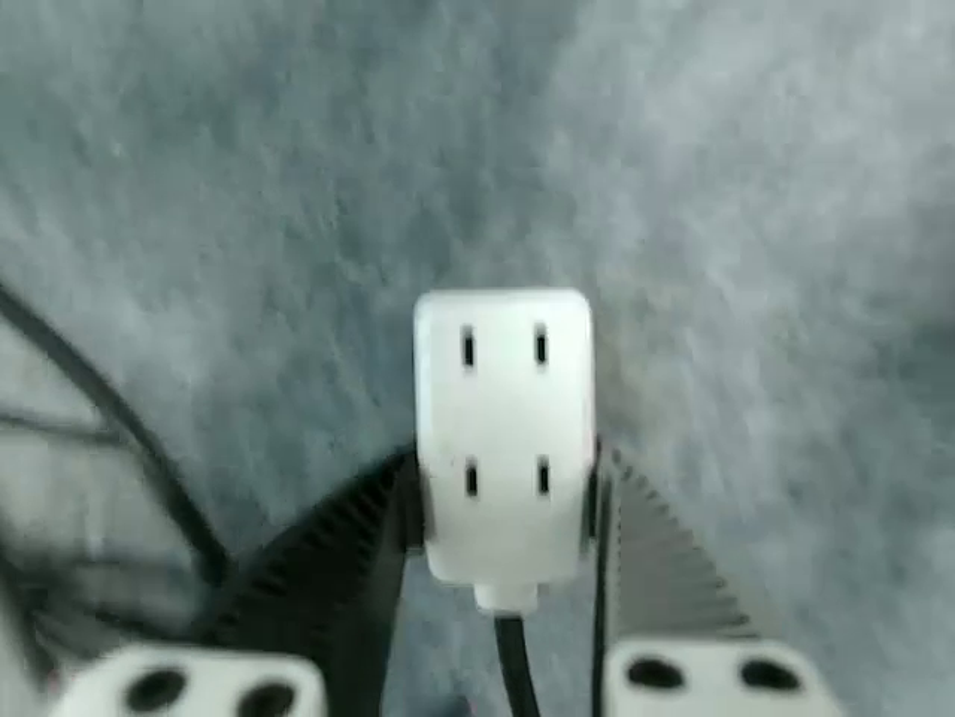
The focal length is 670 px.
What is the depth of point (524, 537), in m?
0.123
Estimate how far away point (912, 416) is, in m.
0.127
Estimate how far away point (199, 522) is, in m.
0.155
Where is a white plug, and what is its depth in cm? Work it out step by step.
Pixel: (502, 357)
Opposite edges: (502, 290), (510, 612)
Size in pixels = √((510 − 502)² + (612 − 290)²) = 322 px
Physical size ≈ 6.0 cm
Distance = focal length × physical size / size in pixels = 670 × 6.0 / 322 = 12.5 cm
